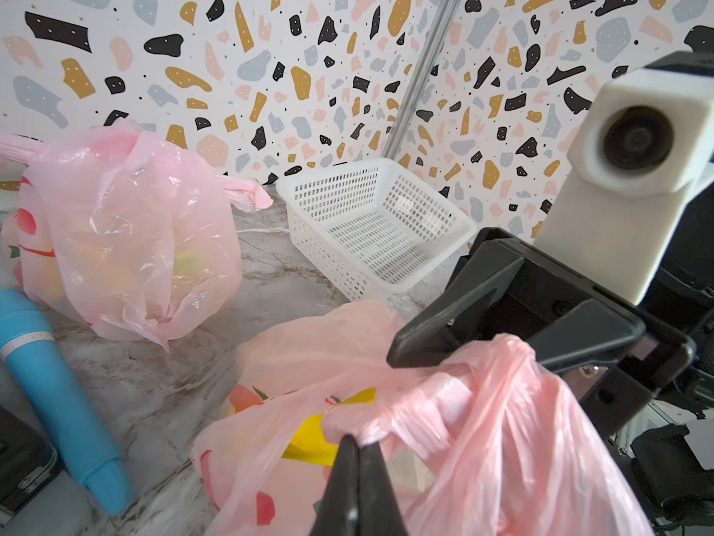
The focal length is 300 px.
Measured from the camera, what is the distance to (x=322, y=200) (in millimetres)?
577

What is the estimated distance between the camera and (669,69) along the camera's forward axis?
101mm

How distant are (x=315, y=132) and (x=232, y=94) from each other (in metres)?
0.20

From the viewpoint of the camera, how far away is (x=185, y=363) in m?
0.35

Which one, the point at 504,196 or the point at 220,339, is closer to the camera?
the point at 220,339

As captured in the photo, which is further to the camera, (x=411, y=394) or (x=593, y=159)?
(x=593, y=159)

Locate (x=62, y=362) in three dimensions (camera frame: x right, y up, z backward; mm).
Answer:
(-281, -84, -288)

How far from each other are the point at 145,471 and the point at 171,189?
9.89 inches

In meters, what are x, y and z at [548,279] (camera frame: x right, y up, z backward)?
(0.087, -0.005, -0.135)

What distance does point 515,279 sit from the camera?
0.475 ft

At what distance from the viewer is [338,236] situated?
60.5 centimetres

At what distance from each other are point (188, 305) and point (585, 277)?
0.33m

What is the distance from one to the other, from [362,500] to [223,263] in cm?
30.7

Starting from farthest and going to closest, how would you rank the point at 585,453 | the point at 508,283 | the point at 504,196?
the point at 504,196 → the point at 508,283 → the point at 585,453

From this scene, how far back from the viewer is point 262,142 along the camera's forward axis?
2.003 feet

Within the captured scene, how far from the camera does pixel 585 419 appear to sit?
87 mm

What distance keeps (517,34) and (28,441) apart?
90.7 cm

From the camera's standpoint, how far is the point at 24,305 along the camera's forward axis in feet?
0.98

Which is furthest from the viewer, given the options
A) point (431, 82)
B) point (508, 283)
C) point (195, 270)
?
point (431, 82)

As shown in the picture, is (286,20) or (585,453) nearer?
(585,453)

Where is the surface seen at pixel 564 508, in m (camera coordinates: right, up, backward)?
(0.058, -0.062, -0.080)

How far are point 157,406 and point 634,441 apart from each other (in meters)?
0.58

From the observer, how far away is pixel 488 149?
719 millimetres
